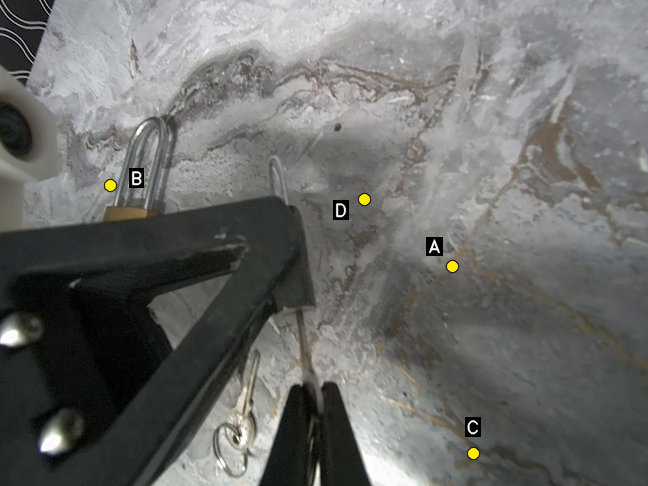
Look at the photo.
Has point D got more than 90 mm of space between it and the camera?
Yes

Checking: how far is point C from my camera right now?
117 mm

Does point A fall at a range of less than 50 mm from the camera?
No

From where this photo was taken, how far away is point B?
265 mm

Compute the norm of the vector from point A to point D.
49 mm

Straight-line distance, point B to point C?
306 mm

